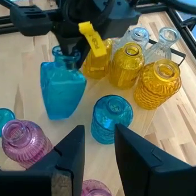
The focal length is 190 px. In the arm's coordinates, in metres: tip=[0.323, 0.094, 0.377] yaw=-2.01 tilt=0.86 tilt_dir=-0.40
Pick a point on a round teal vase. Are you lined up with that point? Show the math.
Round teal vase: at (111, 117)
Going straight down, the gripper lands at: (93, 178)
Gap right in the picture ≈ 0.026 m
Gap up in the picture ≈ 0.076 m
Picture right, in the arm's axes = (cos(yaw), sin(yaw)) = (cos(-2.01), sin(-2.01)) = (-0.425, -0.905)
Picture up, in the arm's axes = (-sin(yaw), cos(yaw)) = (0.905, -0.425)
Move = gap right * picture right + gap up * picture up = 0.026 * (-0.425, -0.905) + 0.076 * (0.905, -0.425) = (0.058, -0.056) m
Goal = tip + move = (0.323, 0.094) + (0.058, -0.056) = (0.381, 0.038) m
Length of the move = sqrt(0.058^2 + (-0.056)^2) = 0.081 m
Lined up (within 0.02 m)? 0.081 >= 0.02, so no
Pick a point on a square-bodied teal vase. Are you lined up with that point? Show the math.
Square-bodied teal vase: at (62, 91)
Going straight down, the gripper lands at: (93, 178)
Gap right in the picture ≈ -0.050 m
Gap up in the picture ≈ 0.123 m
Picture right, in the arm's axes = (cos(yaw), sin(yaw)) = (cos(-2.01), sin(-2.01)) = (-0.425, -0.905)
Picture up, in the arm's axes = (-sin(yaw), cos(yaw)) = (0.905, -0.425)
Move = gap right * picture right + gap up * picture up = -0.050 * (-0.425, -0.905) + 0.123 * (0.905, -0.425) = (0.133, -0.007) m
Goal = tip + move = (0.323, 0.094) + (0.133, -0.007) = (0.456, 0.087) m
Length of the move = sqrt(0.133^2 + (-0.007)^2) = 0.133 m
Lined up (within 0.02 m)? 0.133 >= 0.02, so no
